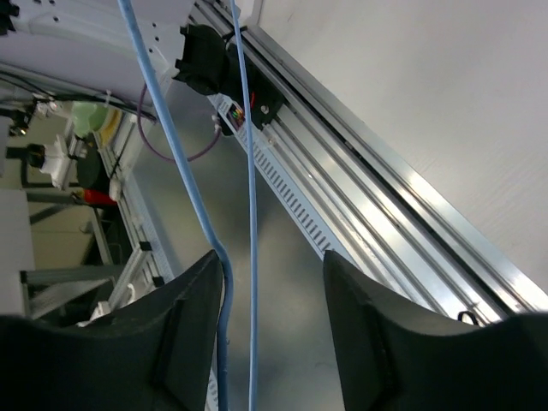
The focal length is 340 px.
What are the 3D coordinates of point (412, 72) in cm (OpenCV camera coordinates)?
(16.2, -16.5, 40.0)

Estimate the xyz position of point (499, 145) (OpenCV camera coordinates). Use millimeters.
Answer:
(224, -65, 334)

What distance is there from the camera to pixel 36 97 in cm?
70.1

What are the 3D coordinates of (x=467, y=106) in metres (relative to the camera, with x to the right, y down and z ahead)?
(0.204, -0.110, 0.357)

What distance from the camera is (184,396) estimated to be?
0.081 metres

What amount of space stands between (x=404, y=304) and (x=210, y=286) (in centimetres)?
6.2

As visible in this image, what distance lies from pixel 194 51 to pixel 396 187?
34.2cm

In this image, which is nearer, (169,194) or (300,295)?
(300,295)

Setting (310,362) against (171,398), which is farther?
(310,362)

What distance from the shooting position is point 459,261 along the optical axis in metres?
0.356

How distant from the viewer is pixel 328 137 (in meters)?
0.480

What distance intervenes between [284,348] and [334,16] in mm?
497

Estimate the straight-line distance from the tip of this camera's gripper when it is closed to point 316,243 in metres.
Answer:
0.338

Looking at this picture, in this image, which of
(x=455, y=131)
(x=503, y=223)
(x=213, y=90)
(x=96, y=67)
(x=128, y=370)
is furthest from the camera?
(x=96, y=67)

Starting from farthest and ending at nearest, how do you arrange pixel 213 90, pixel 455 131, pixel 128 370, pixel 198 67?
1. pixel 213 90
2. pixel 198 67
3. pixel 455 131
4. pixel 128 370

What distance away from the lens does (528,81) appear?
0.321m

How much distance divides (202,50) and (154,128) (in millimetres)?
423

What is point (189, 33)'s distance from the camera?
472 mm

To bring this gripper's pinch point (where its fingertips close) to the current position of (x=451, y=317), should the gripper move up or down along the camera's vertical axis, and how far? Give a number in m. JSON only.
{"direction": "down", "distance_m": 0.096}

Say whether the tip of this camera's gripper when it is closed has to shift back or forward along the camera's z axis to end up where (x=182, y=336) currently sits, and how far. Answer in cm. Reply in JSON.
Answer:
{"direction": "back", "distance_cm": 6.9}

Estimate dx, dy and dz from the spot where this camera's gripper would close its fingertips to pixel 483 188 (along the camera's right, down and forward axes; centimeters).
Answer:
(21.4, -4.0, 19.3)

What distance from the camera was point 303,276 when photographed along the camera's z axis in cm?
49.3

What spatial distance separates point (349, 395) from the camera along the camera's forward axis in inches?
3.75

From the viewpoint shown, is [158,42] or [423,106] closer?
[423,106]

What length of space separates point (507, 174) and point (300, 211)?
263 millimetres

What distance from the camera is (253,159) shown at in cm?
58.1

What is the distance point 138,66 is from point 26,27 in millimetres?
415
